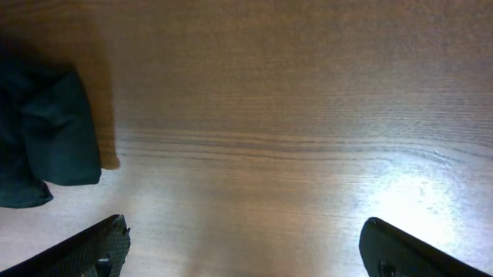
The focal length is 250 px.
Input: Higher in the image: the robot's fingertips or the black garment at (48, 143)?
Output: The black garment at (48, 143) is higher in the image.
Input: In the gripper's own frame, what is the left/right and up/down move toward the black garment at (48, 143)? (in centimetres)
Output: The sideways and vertical offset from the gripper's axis to the black garment at (48, 143) is 22.9 cm to the left and 5.5 cm down.
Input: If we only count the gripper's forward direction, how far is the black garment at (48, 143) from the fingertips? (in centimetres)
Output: The approach depth from the fingertips to the black garment at (48, 143) is about 18.6 cm.
